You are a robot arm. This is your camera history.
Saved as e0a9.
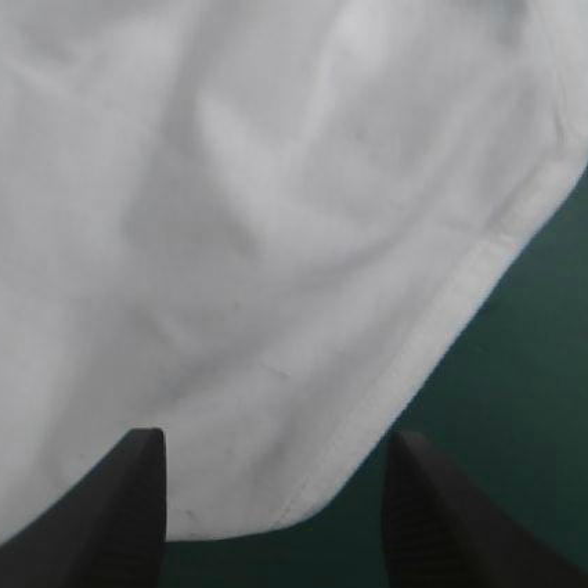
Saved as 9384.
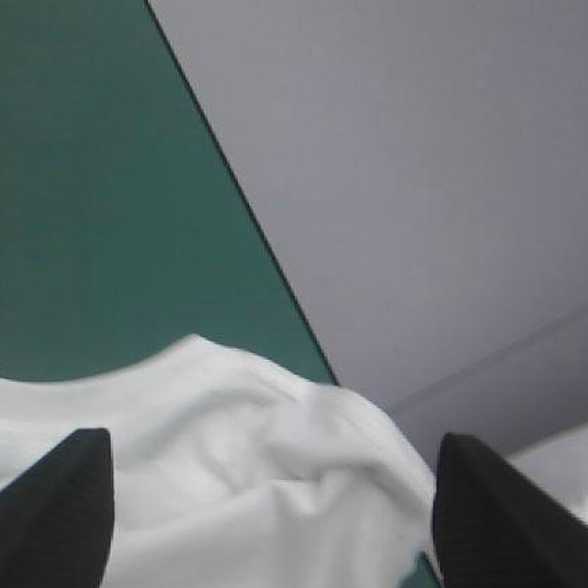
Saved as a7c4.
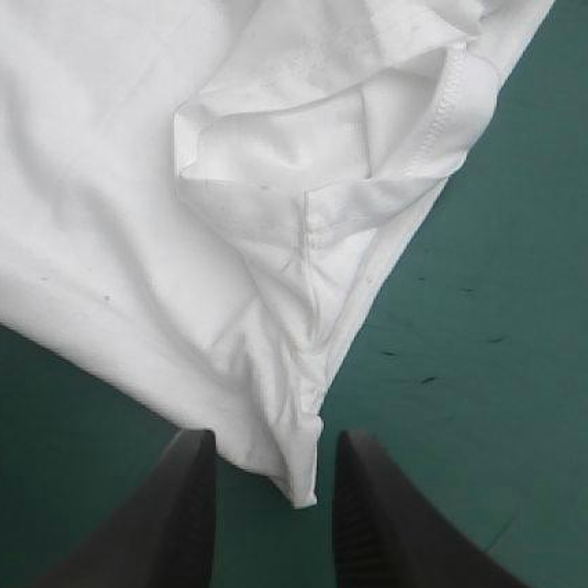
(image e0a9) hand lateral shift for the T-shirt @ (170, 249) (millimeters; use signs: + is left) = 26
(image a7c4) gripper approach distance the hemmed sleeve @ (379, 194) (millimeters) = 164
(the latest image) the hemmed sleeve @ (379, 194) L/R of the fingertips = right
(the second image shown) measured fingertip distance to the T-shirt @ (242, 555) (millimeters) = 194
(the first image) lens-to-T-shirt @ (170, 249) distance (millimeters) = 176
